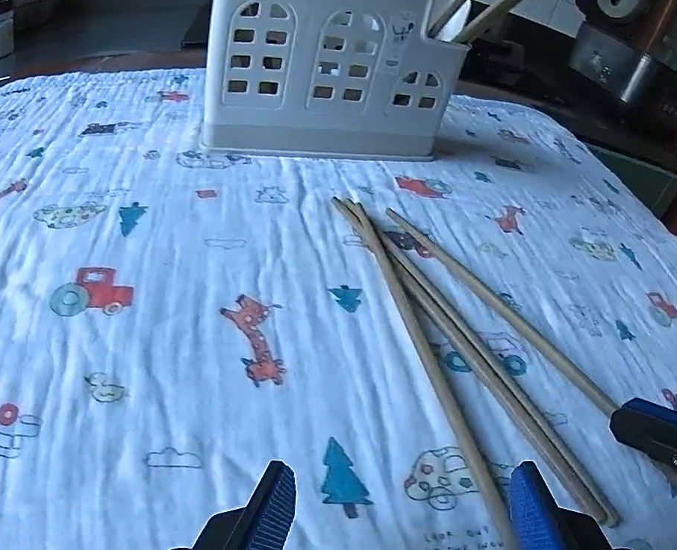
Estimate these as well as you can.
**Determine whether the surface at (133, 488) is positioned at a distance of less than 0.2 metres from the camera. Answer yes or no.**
Yes.

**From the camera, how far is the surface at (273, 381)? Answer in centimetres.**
18.9

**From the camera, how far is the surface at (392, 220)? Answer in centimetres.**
29.5

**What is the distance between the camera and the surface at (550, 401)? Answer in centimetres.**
20.3

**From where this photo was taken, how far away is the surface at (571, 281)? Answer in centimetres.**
28.6

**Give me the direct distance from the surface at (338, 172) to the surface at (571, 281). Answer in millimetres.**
184

